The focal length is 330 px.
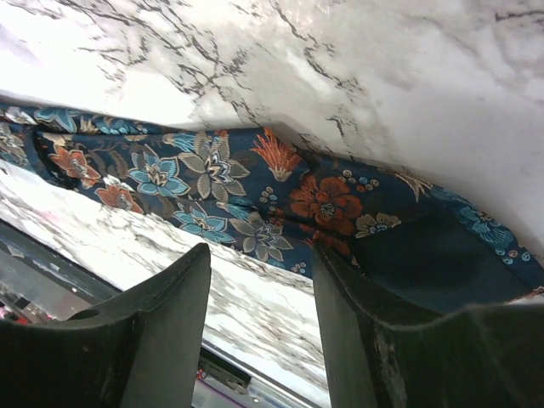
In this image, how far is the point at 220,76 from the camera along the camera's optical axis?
12.1cm

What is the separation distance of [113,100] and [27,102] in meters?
0.078

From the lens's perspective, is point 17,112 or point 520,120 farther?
point 17,112

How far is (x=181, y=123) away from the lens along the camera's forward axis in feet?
0.480

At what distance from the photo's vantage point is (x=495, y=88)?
8.5 centimetres

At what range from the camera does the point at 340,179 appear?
12.0cm

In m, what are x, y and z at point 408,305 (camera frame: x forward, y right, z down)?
(0.077, 0.031, 0.023)

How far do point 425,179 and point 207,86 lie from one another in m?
0.086

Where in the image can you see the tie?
[212,174]

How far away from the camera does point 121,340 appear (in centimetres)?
6.1

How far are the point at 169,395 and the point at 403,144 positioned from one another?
0.100 meters

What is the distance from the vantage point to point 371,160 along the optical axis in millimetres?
116

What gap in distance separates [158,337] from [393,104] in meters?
0.091

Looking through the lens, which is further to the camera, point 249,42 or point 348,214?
point 348,214

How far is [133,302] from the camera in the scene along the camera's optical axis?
0.275ft

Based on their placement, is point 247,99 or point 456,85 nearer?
point 456,85

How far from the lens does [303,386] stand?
0.324m

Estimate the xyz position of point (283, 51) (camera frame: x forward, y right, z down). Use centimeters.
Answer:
(10.4, 0.3, -4.8)
